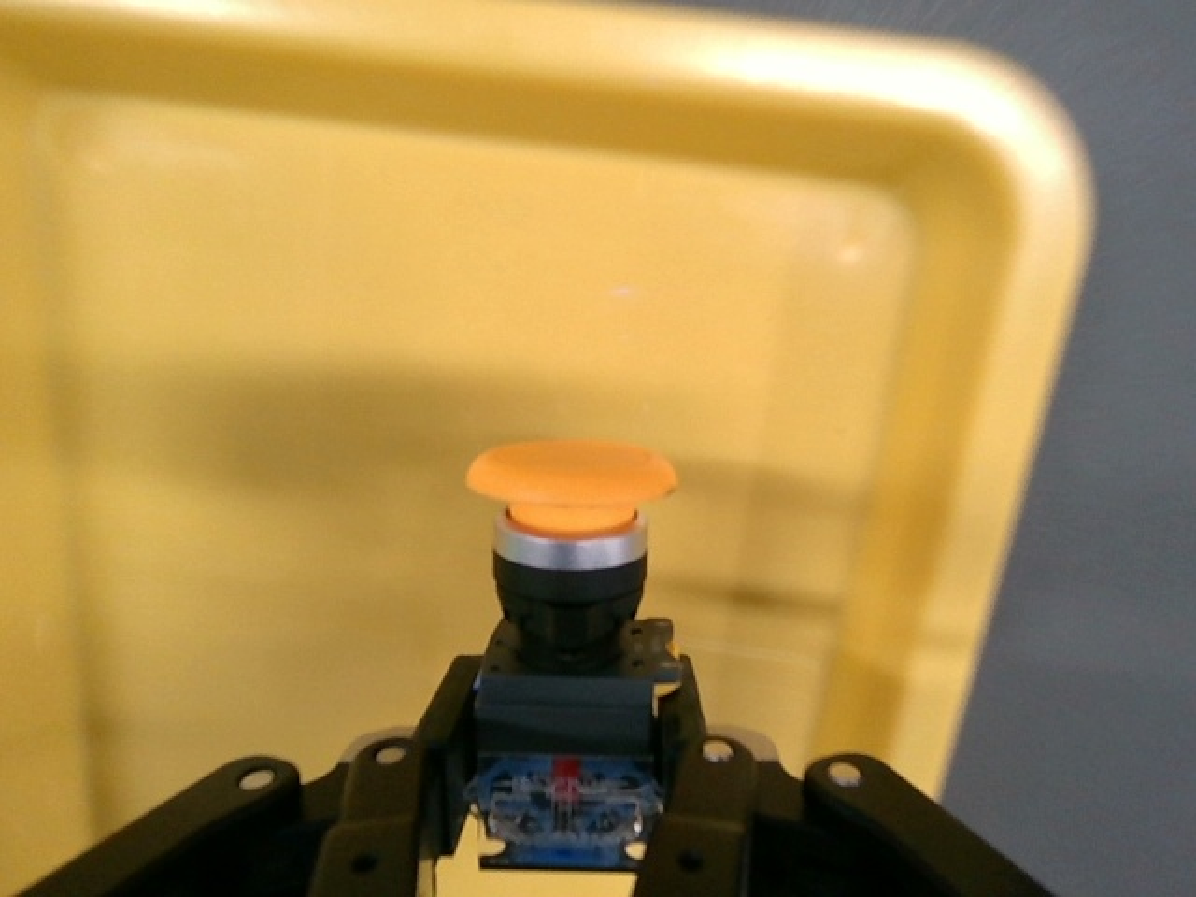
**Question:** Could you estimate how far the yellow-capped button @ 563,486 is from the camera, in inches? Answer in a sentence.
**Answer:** In this image, the depth of the yellow-capped button @ 563,486 is roughly 5.1 in.

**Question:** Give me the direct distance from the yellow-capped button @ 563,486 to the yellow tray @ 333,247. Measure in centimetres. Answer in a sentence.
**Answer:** The real-world distance between the yellow-capped button @ 563,486 and the yellow tray @ 333,247 is approximately 9.5 cm.

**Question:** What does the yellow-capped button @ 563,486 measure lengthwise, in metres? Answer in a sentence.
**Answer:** Physically, the yellow-capped button @ 563,486 is about 0.036 m in length.

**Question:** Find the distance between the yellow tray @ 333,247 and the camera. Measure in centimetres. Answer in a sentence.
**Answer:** The yellow tray @ 333,247 sits 17.7 cm from the camera.

